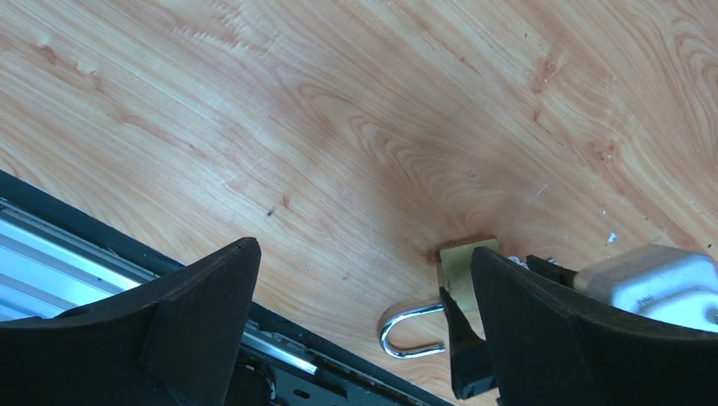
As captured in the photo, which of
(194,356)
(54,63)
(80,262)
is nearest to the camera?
(194,356)

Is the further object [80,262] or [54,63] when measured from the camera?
[80,262]

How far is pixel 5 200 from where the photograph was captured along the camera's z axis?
258mm

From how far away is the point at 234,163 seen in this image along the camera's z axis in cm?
26.7

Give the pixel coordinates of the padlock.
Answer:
(464, 266)

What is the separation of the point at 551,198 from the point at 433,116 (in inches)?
5.10

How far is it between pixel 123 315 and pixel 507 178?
0.287 metres

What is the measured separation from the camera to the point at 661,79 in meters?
0.294

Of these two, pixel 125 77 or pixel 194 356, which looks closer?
pixel 194 356

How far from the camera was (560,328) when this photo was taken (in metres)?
0.080

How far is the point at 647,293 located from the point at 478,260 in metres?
0.057

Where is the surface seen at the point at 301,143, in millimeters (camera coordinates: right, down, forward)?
(-47, -47, 269)

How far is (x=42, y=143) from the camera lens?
24.5cm

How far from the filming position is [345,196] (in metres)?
0.287

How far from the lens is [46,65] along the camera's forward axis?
9.13 inches

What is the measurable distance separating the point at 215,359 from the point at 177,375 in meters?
0.022

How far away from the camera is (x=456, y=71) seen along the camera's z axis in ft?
0.884

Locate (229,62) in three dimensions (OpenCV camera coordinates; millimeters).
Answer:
(-92, -98, 246)
